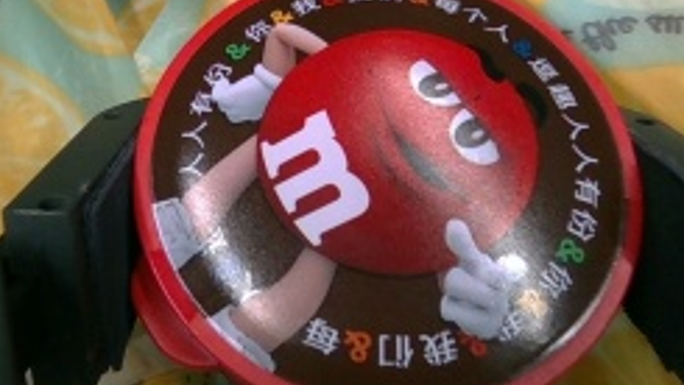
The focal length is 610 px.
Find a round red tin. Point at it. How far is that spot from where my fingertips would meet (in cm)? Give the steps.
Where the fingertips would meet: at (365, 152), depth ≈ 11.2 cm
Round red tin: at (386, 199), depth ≈ 6.5 cm
Forward = object depth − fingertip depth = 6.5 − 11.2 = -4.7 cm
Right of the fingertips ≈ -0.1 cm
Down from the fingertips ≈ 0.2 cm
Total distance = √(forward² + right² + down²) = √((-4.7)² + (-0.1)² + 0.2²) = 4.7 cm
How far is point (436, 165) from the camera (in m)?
0.066
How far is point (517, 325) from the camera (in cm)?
5.9
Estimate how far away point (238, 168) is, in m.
0.067
